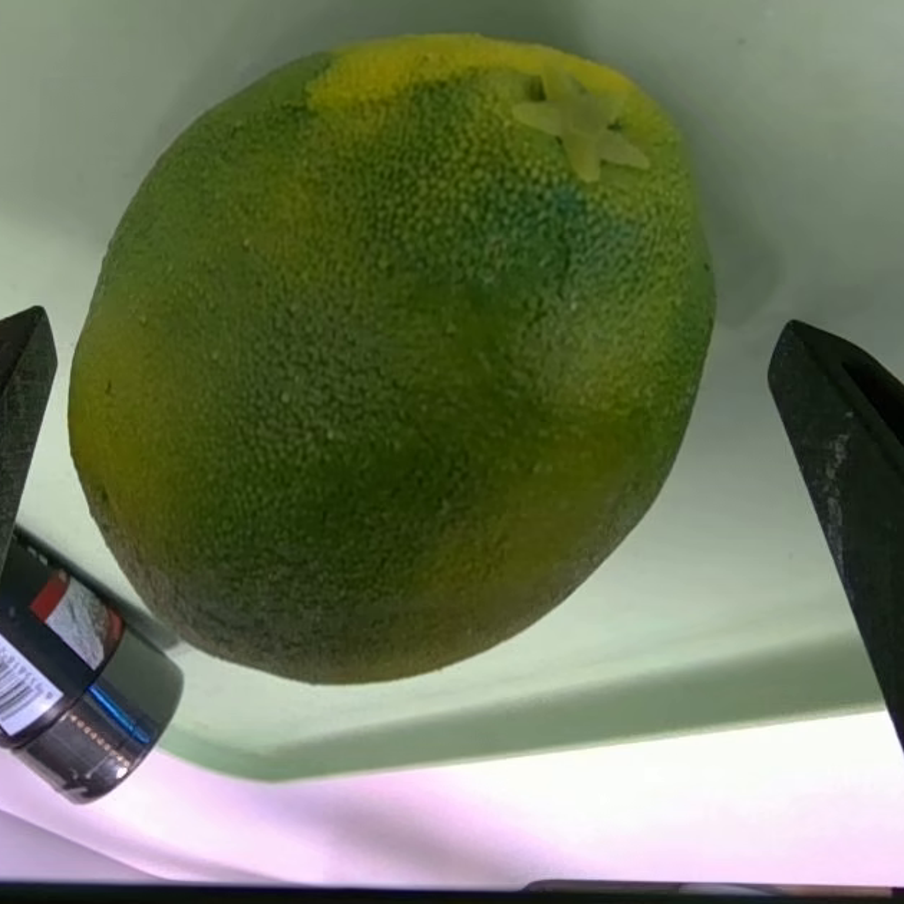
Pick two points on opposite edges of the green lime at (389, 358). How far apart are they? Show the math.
Real size ≈ 6.3 cm
Edges: (297, 680), (483, 37)
Apparent size = √((483 - 297)² + (680 - 37)²) = 669 px
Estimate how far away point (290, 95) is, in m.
0.078
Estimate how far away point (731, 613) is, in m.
0.183
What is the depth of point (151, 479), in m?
0.083
